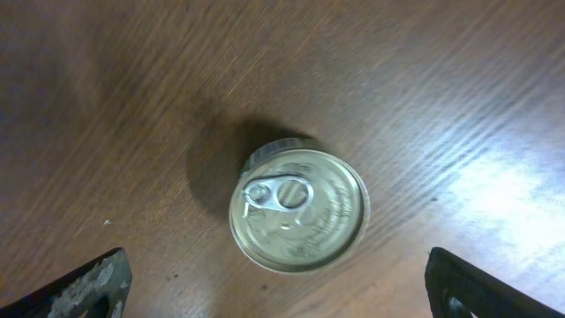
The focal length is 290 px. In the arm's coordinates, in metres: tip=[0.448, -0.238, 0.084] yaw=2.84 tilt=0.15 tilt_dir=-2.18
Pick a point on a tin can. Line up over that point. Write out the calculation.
Tin can: at (301, 208)
Where the gripper would land: (275, 194)
Error right in the picture ≈ 0.013 m
Error up in the picture ≈ -0.009 m
Picture right, in the arm's axes = (cos(yaw), sin(yaw)) = (cos(2.84), sin(2.84)) = (-0.955, 0.297)
Picture up, in the arm's axes = (-sin(yaw), cos(yaw)) = (-0.297, -0.955)
Move = error right × picture right + error up × picture up = 0.013 × (-0.955, 0.297) + (-0.009) × (-0.297, -0.955) = (-0.010, 0.012) m
Target = tip + move = (0.448, -0.238) + (-0.010, 0.012) = (0.438, -0.226) m
Length of the move = √((-0.010)² + 0.012²) = 0.016 m
Lined up already (within 0.02 m)? 0.016 < 0.02, so yes
